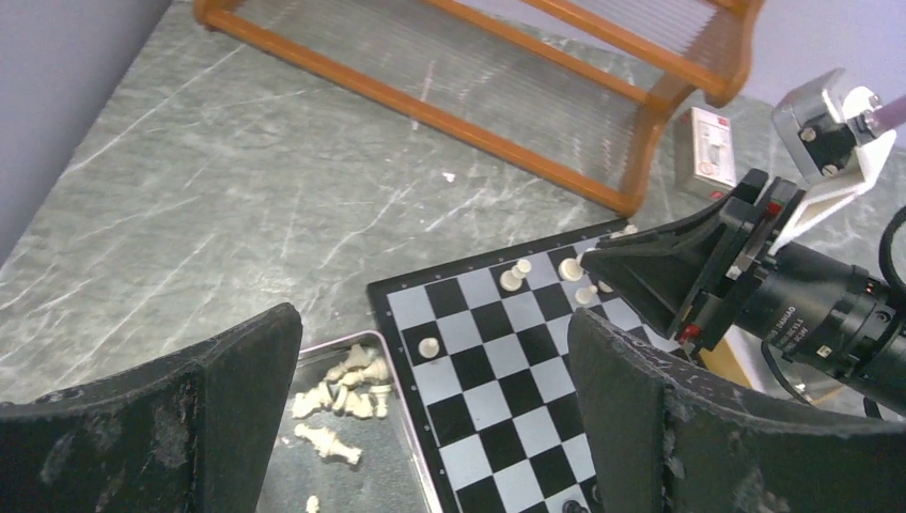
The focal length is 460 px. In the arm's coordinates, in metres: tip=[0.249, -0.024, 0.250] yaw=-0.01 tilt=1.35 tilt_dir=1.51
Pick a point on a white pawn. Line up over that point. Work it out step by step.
White pawn: pixel (350, 403)
Going straight down, the gripper lands at: (368, 412)
Gap right in the image ≈ -0.014 m
Gap up in the image ≈ 0.006 m
Image right, in the arm's axes = (cos(yaw), sin(yaw)) = (cos(-0.01), sin(-0.01)) = (1.000, -0.010)
Image up, in the arm's axes = (-sin(yaw), cos(yaw)) = (0.010, 1.000)
Move = gap right × image right + gap up × image up = -0.014 × (1.000, -0.010) + 0.006 × (0.010, 1.000) = (-0.014, 0.006) m
New position = tip + move = (0.249, -0.024) + (-0.014, 0.006) = (0.235, -0.018) m
Length of the move = √((-0.014)² + 0.006²) = 0.015 m
Already lined up (within 0.02 m)? 0.015 < 0.02, so yes
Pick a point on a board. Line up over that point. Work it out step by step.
Board: pixel (488, 394)
Going straight down, the gripper lands at: (368, 412)
Gap right in the image ≈ 0.095 m
Gap up in the image ≈ 0.018 m
Image right, in the arm's axes = (cos(yaw), sin(yaw)) = (cos(-0.01), sin(-0.01)) = (1.000, -0.010)
Image up, in the arm's axes = (-sin(yaw), cos(yaw)) = (0.010, 1.000)
Move = gap right × image right + gap up × image up = 0.095 × (1.000, -0.010) + 0.018 × (0.010, 1.000) = (0.095, 0.017) m
New position = tip + move = (0.249, -0.024) + (0.095, 0.017) = (0.344, -0.007) m
Length of the move = √(0.095² + 0.017²) = 0.097 m
Already lined up (within 0.02 m)? 0.097 ≥ 0.02, so no
